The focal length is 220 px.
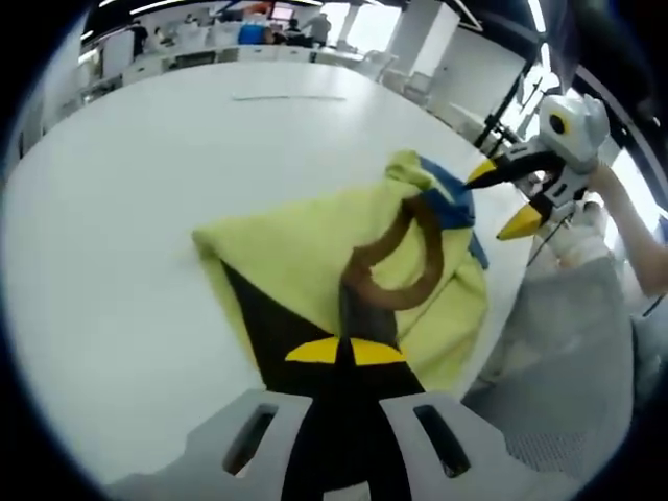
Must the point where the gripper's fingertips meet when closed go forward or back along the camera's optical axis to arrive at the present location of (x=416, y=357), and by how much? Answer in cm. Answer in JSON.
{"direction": "forward", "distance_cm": 2.4}

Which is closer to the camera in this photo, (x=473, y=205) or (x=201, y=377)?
(x=201, y=377)

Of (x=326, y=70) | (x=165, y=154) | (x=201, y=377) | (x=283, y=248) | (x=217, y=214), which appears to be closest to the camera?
(x=201, y=377)

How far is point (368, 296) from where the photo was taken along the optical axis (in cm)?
15.2

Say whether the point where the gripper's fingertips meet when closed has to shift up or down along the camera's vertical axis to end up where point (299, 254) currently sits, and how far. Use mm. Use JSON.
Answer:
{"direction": "up", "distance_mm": 45}

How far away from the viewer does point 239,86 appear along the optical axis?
1.326ft

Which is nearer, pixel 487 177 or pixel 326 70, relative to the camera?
pixel 487 177

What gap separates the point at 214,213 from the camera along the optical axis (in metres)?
0.176

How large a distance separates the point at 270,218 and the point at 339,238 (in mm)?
58

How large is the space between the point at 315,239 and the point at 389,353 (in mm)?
103

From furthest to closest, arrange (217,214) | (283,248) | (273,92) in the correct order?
(273,92)
(217,214)
(283,248)

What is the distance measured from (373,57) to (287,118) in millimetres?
2420

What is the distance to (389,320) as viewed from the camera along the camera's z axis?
15.1 centimetres

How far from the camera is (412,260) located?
200mm

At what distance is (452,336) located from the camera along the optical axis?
0.539ft

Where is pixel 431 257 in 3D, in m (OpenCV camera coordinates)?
(0.086, 0.011, 0.205)

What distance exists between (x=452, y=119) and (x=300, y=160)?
16.848ft

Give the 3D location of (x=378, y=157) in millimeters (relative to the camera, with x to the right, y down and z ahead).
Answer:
(55, -139, 324)

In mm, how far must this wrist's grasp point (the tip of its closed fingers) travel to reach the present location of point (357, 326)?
16

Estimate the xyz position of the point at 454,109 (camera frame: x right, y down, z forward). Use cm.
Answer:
(113.1, -139.3, 173.2)

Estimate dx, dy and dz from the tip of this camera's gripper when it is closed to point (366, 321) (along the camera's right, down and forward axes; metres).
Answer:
(0.018, 0.000, 0.017)

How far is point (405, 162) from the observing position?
26.5 centimetres

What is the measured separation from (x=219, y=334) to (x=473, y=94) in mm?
5241

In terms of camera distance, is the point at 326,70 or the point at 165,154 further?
the point at 326,70

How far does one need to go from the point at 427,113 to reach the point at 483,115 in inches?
165.59

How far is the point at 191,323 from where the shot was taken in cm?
11.9

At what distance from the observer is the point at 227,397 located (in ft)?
0.326
